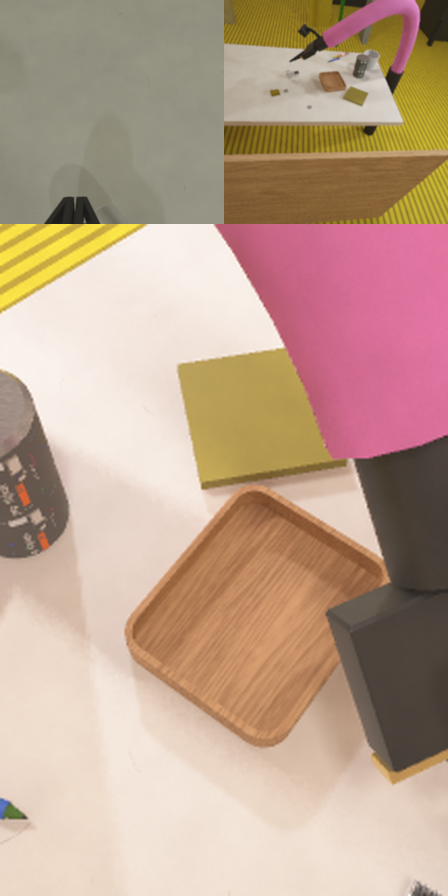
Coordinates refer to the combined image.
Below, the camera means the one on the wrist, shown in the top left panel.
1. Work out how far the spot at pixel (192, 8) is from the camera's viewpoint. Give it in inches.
That's 15.1 in.
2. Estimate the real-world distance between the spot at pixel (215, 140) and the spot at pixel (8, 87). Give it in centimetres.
I'd say 18.3 cm.
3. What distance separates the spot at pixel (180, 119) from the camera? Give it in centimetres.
Roughly 30.3 cm from the viewpoint.
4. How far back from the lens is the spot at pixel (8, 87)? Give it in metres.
The camera is 0.323 m from the spot at pixel (8, 87).
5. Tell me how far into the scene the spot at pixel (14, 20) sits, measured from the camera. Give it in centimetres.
Roughly 37.4 cm from the viewpoint.
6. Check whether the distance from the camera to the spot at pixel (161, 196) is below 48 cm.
yep
